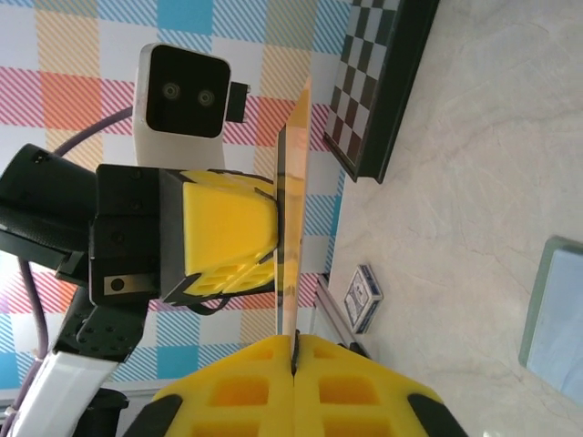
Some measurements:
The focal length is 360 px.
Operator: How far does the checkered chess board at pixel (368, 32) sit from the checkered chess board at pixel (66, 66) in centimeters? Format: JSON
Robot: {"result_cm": 46.5}
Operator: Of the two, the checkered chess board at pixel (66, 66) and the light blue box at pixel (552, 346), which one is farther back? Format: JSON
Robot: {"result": "checkered chess board"}
